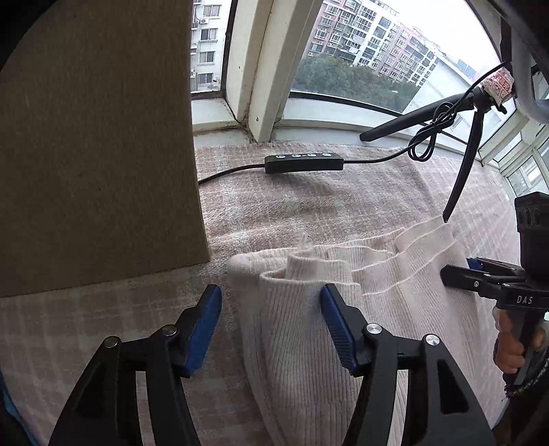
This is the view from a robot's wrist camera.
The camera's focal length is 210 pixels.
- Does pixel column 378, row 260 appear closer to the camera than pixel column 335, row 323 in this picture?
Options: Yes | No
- No
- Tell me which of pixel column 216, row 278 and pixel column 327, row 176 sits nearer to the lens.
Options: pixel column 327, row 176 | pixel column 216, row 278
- pixel column 216, row 278
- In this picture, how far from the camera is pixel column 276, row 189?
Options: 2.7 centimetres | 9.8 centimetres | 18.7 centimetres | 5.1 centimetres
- 18.7 centimetres
